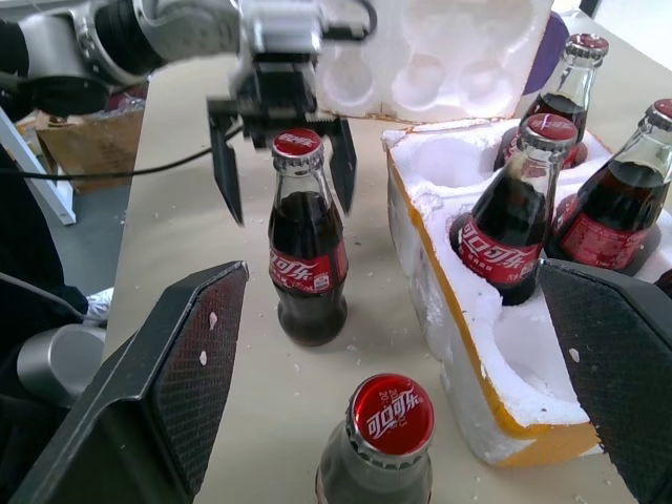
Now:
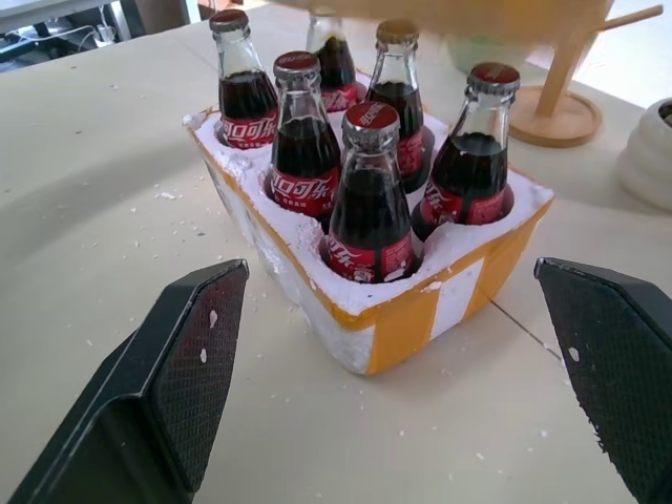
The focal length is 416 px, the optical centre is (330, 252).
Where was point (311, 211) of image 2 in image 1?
[494, 278]
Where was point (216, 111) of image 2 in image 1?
[416, 132]
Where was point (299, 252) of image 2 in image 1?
[474, 326]
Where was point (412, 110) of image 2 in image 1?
[652, 203]
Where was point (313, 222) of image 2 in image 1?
[495, 294]
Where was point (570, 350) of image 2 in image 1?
on the gripper
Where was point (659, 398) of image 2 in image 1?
on the gripper
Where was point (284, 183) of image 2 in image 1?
[477, 240]
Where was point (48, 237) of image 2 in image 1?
[223, 200]
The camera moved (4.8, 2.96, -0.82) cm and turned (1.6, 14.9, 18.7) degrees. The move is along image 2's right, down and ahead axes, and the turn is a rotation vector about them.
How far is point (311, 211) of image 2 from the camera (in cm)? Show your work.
In image 1: (494, 278)
Lens distortion: small
Without the rotation = (494, 278) rotated by (-1.6, -14.9, -18.7) degrees = (382, 254)
Parallax in x = 382 − 311 = 71 px
Pixels from centre = 382 − 330 = 52 px
Depth = (focal length × move right − pixels from centre × move ahead) / parallax = (416 × 4.8 − 52 × (-0.82)) / 71 = (1996.8 − (-42.64)) / 71 = 2039.44 / 71 = 28.7 cm
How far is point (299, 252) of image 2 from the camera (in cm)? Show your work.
In image 1: (474, 326)
Lens distortion: small
Without the rotation = (474, 326) rotated by (-1.6, -14.9, -18.7) degrees = (379, 303)
Parallax in x = 379 − 299 = 80 px
Pixels from centre = 379 − 330 = 49 px
Depth = (focal length × move right − pixels from centre × move ahead) / parallax = (416 × 4.8 − 49 × (-0.82)) / 80 = (1996.8 − (-40.18)) / 80 = 2036.98 / 80 = 25.5 cm
